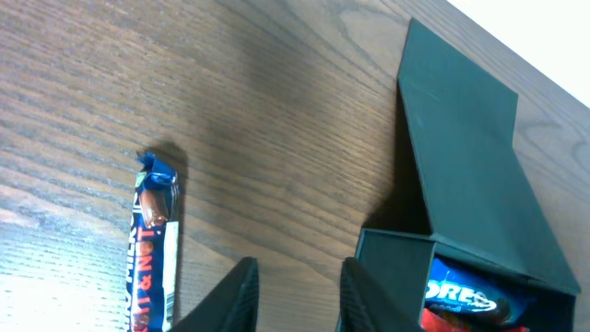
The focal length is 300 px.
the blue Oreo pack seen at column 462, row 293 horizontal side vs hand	right
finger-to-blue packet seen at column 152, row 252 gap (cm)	12.5
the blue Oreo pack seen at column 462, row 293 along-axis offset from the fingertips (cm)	11.7
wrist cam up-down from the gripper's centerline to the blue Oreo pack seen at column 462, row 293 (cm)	down: 14.6
